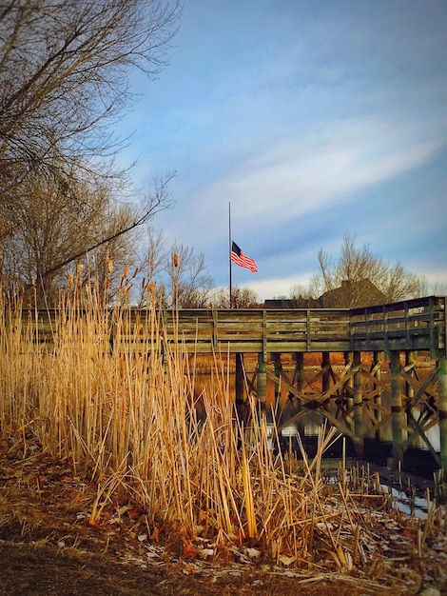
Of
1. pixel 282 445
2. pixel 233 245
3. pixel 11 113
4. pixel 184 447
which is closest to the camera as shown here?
pixel 184 447

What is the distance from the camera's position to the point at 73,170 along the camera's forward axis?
7836mm

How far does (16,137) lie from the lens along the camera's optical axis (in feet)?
21.9

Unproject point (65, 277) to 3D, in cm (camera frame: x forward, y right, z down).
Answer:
(1708, -435, -56)

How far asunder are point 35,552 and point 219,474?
1083mm

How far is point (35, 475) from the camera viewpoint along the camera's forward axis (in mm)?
4570

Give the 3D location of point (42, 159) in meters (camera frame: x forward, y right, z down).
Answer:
(7.07, -2.06, -1.58)

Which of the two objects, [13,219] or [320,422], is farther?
[320,422]

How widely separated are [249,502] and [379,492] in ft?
8.41

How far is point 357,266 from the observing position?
1163 inches

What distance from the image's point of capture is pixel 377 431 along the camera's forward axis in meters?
12.1

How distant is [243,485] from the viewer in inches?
148

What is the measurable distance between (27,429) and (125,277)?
2.09m

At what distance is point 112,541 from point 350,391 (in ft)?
44.4

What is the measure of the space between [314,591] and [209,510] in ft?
2.99

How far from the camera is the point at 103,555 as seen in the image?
3.25m

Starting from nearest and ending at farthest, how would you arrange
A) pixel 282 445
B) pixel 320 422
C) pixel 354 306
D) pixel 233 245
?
1. pixel 282 445
2. pixel 320 422
3. pixel 233 245
4. pixel 354 306

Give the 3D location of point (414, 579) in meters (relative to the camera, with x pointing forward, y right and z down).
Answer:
(3.42, 1.05, 1.55)

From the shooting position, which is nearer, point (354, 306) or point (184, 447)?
point (184, 447)

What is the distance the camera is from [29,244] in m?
15.9

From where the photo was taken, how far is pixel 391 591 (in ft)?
10.3

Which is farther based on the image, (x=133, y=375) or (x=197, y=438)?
(x=133, y=375)

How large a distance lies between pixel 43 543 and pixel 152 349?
1577 millimetres
